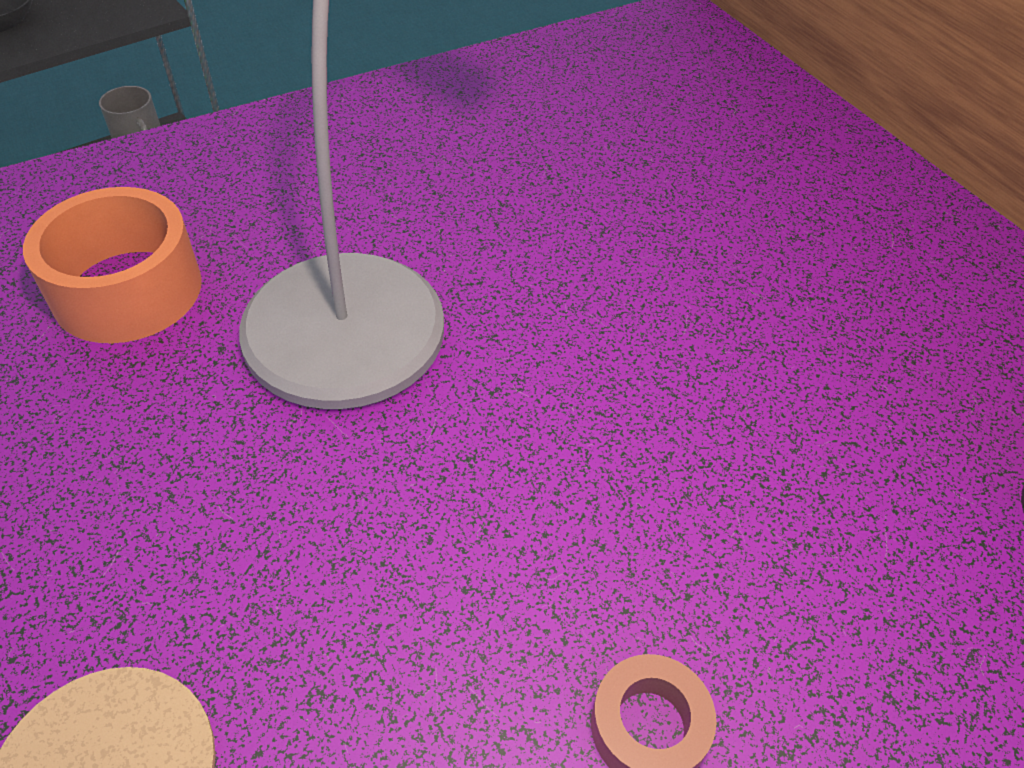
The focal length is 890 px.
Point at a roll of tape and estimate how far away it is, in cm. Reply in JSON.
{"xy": [101, 238], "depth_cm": 59.6}
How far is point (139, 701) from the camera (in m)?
0.413
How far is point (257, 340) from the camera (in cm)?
54.0
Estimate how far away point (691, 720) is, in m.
0.399
